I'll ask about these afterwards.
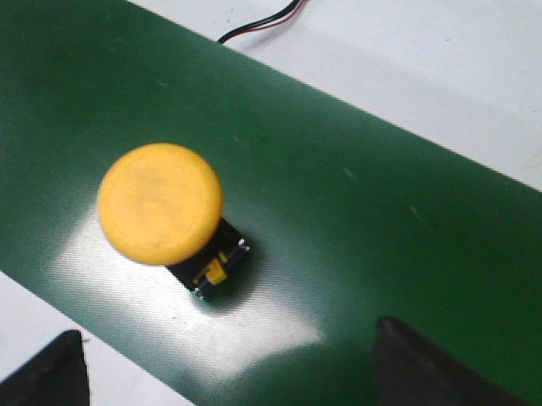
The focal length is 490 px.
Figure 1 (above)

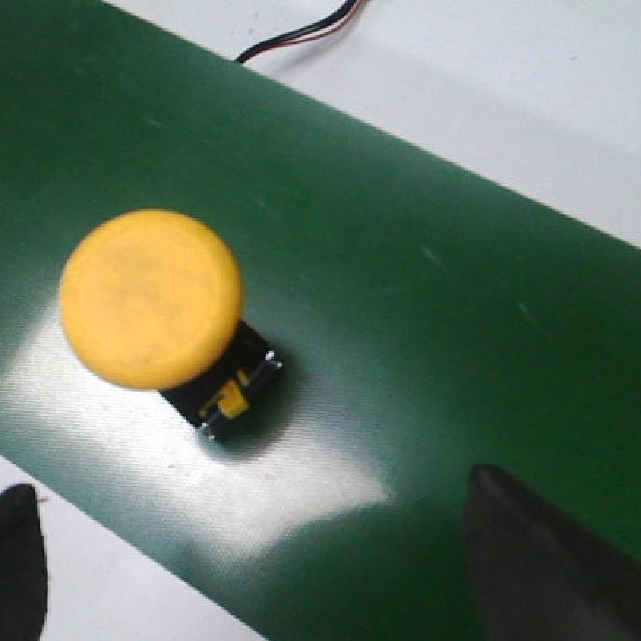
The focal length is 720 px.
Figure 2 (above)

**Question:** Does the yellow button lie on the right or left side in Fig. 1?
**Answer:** Left

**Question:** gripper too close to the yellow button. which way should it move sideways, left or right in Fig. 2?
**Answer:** Right

